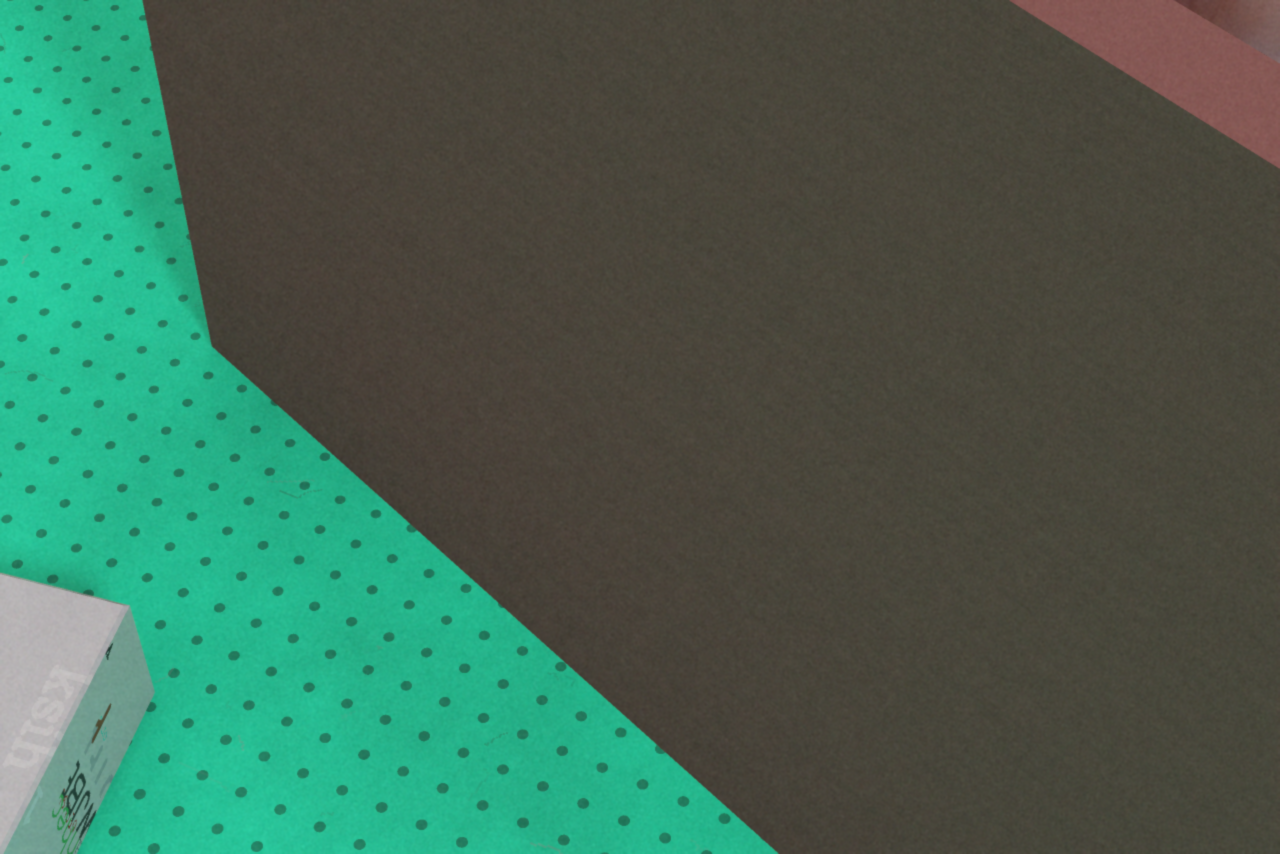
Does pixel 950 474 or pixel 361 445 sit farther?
pixel 361 445

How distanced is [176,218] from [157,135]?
3.0cm

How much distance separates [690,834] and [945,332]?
16.7 centimetres

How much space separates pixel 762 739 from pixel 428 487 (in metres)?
0.094

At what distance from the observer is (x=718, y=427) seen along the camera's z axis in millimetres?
336

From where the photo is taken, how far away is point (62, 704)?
39.0 centimetres

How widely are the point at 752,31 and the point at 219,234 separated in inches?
7.95

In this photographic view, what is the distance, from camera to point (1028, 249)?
0.256 meters

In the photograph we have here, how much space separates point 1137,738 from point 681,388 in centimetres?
9.0

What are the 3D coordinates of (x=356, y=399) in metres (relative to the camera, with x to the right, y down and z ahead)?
(-0.059, -0.006, 0.441)

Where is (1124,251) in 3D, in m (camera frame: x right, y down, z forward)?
(0.056, -0.020, 0.244)

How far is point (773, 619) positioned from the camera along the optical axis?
0.359 metres

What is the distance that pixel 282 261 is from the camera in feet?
1.407

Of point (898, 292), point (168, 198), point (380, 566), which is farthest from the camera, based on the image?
point (168, 198)

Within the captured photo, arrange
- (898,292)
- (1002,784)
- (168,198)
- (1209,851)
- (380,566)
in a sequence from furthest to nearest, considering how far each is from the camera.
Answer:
(168,198) > (380,566) > (1002,784) > (1209,851) > (898,292)

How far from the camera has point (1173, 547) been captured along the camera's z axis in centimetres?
26.8

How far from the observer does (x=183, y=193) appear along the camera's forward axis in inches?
17.63

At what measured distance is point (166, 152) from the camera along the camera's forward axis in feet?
1.727

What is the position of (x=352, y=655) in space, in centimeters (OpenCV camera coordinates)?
(-5.9, 4.7, 43.7)

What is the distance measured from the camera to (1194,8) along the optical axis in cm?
34.4

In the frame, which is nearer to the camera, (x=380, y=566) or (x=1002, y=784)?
(x=1002, y=784)
